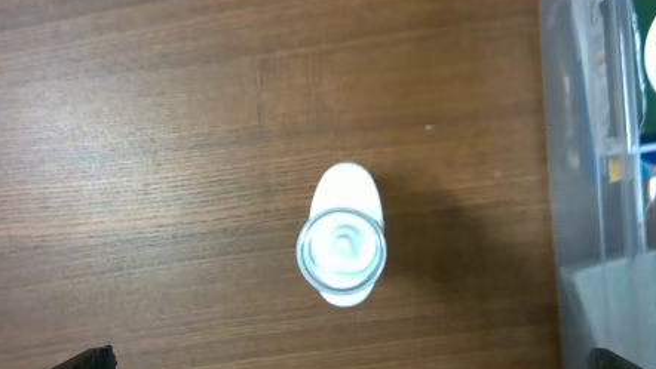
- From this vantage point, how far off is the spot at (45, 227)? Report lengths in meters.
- 0.308 m.
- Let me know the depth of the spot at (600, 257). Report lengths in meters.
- 0.284 m.
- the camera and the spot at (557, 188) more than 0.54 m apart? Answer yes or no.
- No.
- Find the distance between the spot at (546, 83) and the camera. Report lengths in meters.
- 0.291 m.
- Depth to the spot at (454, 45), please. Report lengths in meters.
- 0.298 m.
